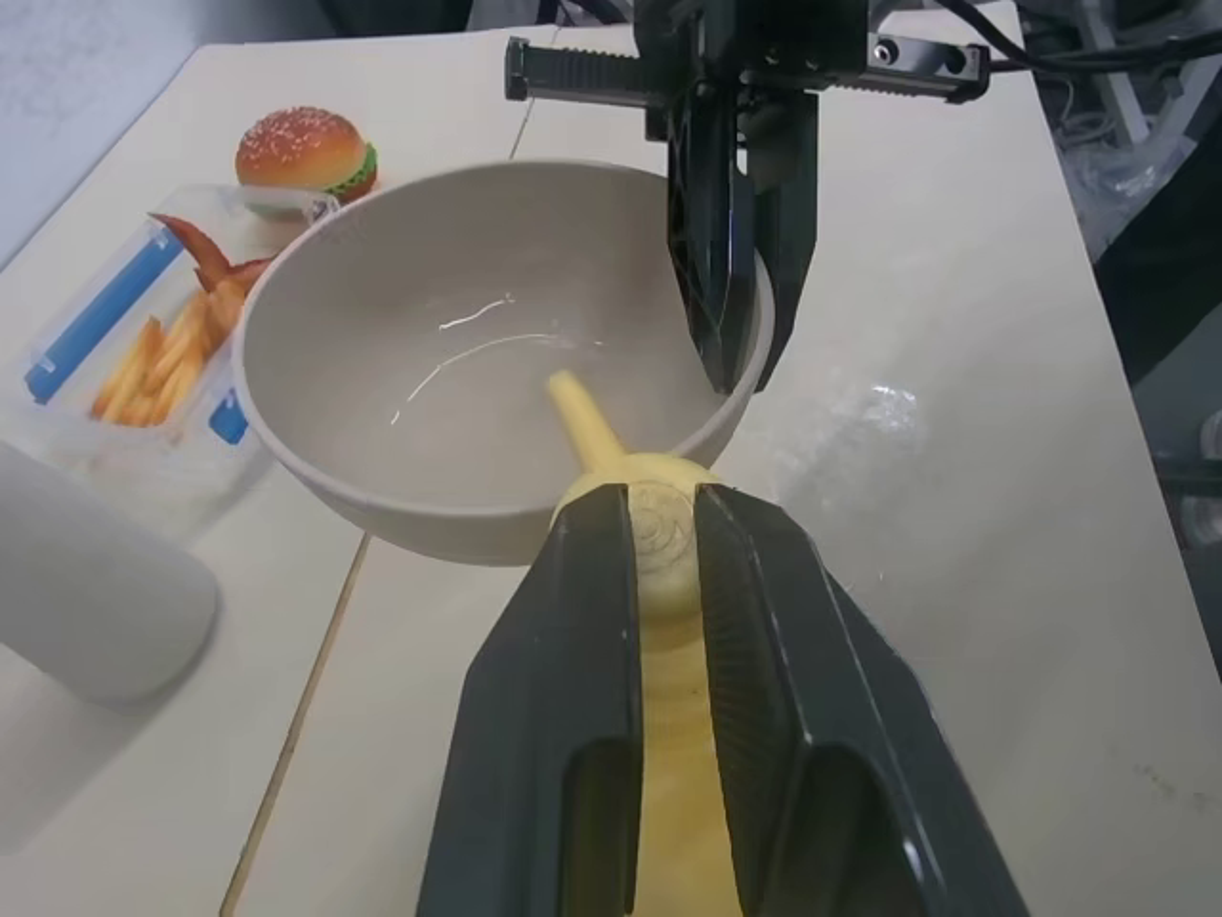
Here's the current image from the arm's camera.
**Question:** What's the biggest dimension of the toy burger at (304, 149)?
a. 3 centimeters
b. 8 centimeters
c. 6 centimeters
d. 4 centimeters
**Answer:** b.

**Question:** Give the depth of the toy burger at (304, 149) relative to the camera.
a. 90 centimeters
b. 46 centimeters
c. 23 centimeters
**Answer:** b.

